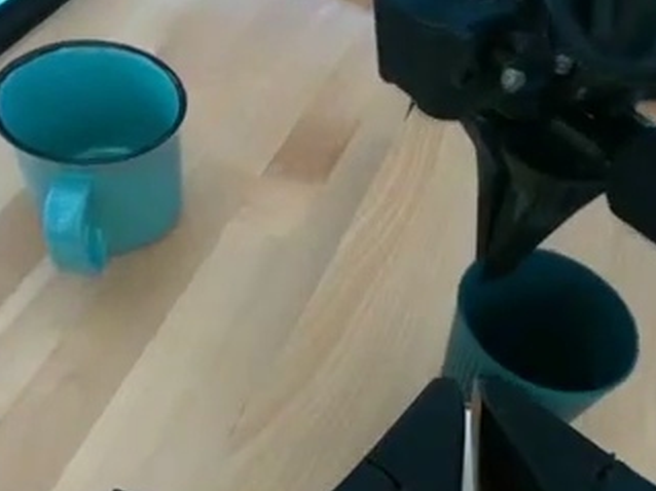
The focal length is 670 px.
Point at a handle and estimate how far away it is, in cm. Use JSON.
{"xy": [77, 241], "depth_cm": 38.9}
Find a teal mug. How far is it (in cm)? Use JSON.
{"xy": [85, 99], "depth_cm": 45.7}
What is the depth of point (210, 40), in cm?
61.0
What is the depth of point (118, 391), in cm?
40.6
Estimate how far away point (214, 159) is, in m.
0.529
